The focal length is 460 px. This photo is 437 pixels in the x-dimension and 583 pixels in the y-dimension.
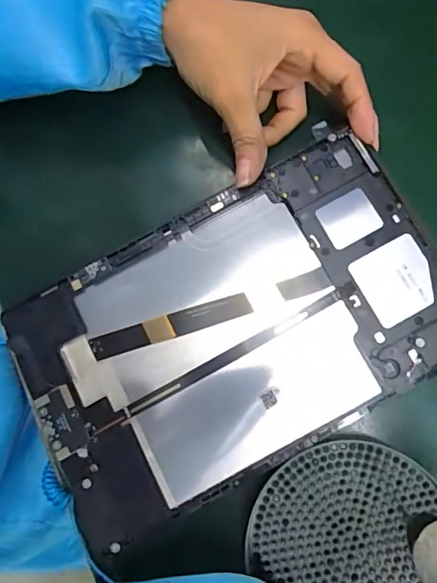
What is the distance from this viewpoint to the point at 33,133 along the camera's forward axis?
0.34 m

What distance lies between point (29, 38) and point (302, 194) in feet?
0.60

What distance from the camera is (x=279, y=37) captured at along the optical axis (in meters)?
0.24

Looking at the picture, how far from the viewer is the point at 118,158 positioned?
0.33 m

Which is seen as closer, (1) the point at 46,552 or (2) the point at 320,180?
(2) the point at 320,180

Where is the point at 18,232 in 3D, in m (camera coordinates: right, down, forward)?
(-0.135, -0.042, 0.322)

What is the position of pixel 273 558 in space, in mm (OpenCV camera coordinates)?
(31, 147, 258)

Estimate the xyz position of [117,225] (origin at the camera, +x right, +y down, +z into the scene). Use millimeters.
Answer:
(-69, -47, 320)

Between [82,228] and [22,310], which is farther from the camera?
[82,228]

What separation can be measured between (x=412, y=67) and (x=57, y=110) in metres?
0.25

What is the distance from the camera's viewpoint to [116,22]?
252mm

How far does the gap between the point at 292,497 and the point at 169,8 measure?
283 millimetres

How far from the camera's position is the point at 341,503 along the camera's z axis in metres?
0.26

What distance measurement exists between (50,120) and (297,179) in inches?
7.44

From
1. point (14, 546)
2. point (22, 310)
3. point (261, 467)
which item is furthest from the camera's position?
point (14, 546)

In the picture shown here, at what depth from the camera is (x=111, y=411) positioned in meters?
0.26

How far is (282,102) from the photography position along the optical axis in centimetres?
28.8

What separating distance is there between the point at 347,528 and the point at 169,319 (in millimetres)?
153

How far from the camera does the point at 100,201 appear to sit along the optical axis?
32.4 centimetres

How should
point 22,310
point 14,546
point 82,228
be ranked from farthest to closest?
1. point 14,546
2. point 82,228
3. point 22,310

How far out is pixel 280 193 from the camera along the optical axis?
268mm

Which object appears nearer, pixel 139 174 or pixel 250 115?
pixel 250 115

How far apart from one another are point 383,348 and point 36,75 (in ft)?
0.84
